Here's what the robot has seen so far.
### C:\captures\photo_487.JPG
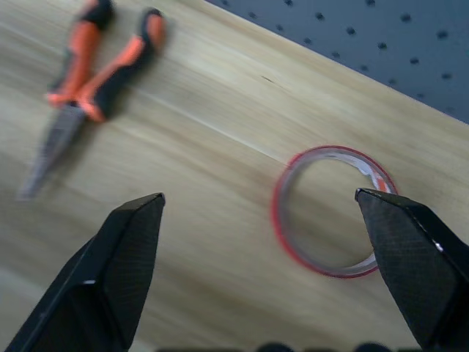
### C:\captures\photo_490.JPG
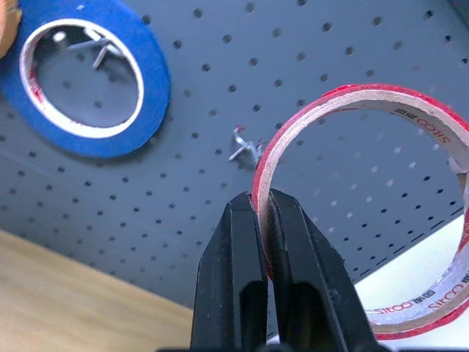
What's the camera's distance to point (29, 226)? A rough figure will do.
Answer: Roughly 0.28 meters from the viewpoint.
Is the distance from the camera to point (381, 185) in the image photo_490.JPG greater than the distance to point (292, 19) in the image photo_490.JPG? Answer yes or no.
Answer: Yes.
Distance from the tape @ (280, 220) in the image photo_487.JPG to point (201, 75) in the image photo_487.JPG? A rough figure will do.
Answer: roughly 0.12 meters
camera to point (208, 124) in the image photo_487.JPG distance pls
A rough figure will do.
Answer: It's roughly 0.20 meters from the lens.
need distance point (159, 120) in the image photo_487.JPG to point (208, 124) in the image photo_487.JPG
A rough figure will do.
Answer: Best guess: 0.03 meters.
